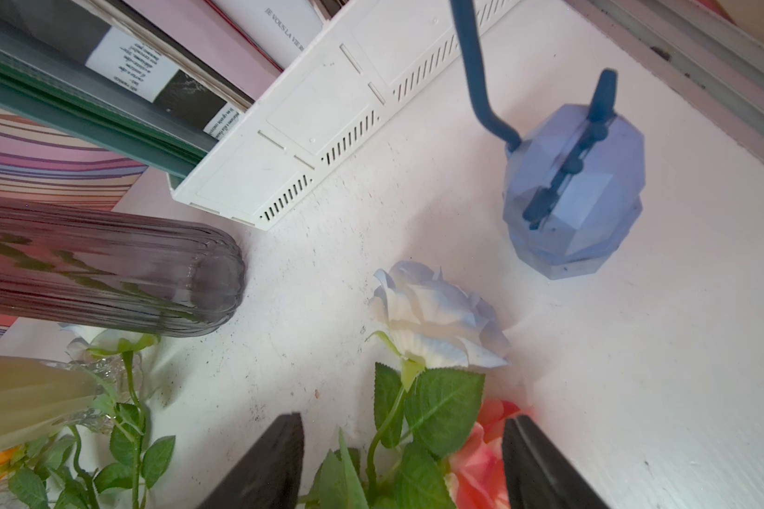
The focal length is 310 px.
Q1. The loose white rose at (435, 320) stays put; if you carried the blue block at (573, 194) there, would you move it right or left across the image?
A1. left

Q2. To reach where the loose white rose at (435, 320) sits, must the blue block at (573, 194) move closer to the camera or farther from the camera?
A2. farther

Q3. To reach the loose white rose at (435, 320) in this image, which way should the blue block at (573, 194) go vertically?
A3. down

